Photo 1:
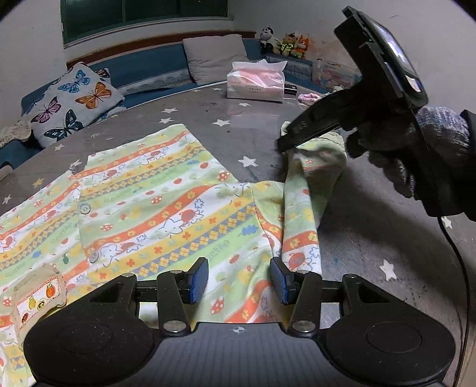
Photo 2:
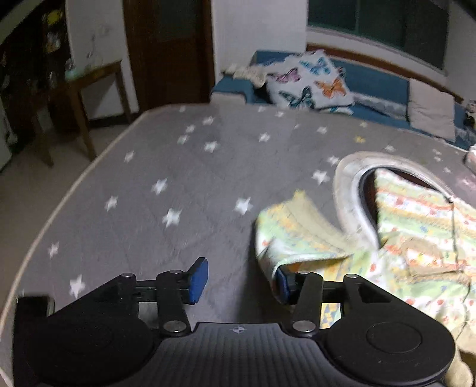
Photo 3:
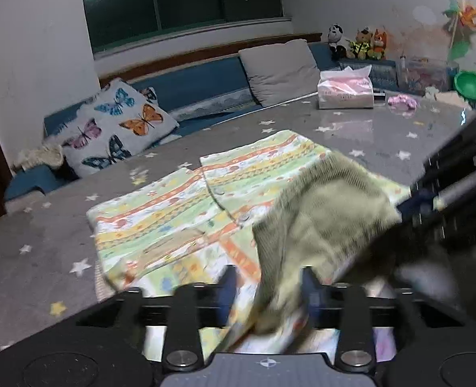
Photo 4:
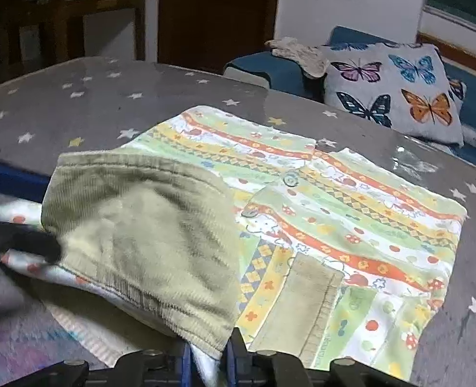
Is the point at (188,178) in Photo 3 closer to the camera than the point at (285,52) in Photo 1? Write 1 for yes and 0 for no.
1

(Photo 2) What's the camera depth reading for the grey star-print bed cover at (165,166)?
roughly 0.340 m

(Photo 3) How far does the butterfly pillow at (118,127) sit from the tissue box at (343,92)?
roughly 1.197 m

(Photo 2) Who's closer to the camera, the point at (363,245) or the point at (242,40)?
the point at (363,245)

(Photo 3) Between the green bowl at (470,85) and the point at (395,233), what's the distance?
roughly 2.022 m

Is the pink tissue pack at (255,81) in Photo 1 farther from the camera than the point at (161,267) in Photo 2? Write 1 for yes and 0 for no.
1

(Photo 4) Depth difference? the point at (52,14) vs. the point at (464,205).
roughly 1.367 m

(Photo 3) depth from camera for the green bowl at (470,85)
roughly 1.434 m

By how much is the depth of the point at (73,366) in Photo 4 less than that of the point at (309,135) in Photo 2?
0.331 m

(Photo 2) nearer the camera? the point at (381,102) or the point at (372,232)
the point at (372,232)

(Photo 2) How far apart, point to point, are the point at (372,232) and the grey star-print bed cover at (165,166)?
roughly 0.317 m

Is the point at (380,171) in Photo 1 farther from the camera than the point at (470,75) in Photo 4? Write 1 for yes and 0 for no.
0

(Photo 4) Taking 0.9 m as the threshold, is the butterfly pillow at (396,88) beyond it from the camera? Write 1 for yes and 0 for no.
1

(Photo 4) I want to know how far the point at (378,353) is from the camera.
roughly 0.185 m

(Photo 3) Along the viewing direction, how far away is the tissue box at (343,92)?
roughly 0.578 m

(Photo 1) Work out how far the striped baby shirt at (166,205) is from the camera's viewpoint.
roughly 0.215 m

